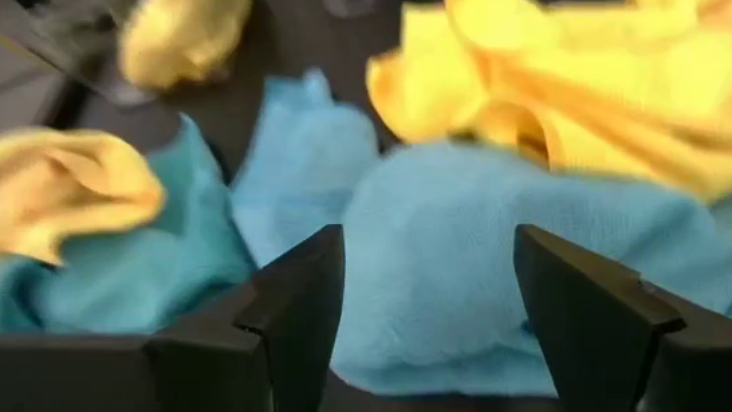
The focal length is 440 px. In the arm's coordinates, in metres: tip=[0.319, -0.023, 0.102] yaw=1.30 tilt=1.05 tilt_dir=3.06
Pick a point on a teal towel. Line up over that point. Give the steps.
Teal towel: at (432, 251)
Where the gripper would land: (469, 314)
Offset right in the picture ≈ -0.009 m
Offset up in the picture ≈ 0.019 m
Picture right, in the arm's axes = (cos(yaw), sin(yaw)) = (cos(1.30), sin(1.30)) = (0.267, 0.964)
Picture up, in the arm's axes = (-sin(yaw), cos(yaw)) = (-0.964, 0.267)
Move = offset right × picture right + offset up × picture up = -0.009 × (0.267, 0.964) + 0.019 × (-0.964, 0.267) = (-0.021, -0.004) m
Goal = tip + move = (0.319, -0.023) + (-0.021, -0.004) = (0.298, -0.027) m
Length of the move = √((-0.021)² + (-0.004)²) = 0.021 m
Lined up before the move (within 0.02 m)? 0.021 ≥ 0.02, so no
